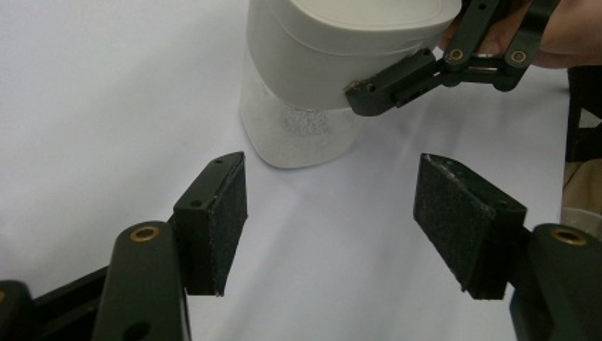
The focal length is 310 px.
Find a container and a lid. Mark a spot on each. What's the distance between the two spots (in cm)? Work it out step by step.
Container: pixel (323, 43), depth ≈ 12.4 cm
Lid: pixel (359, 27), depth ≈ 11.8 cm
Difference in the image plane ≈ 1.4 cm
Depth difference = 12.4 - 11.8 = 0.6 cm
Straight-line distance = √(difference in the image plane² + depth difference²) = √(1.4² + 0.6²) = 1.5 cm
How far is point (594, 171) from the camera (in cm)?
31.4
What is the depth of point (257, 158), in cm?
20.7
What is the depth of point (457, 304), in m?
0.19
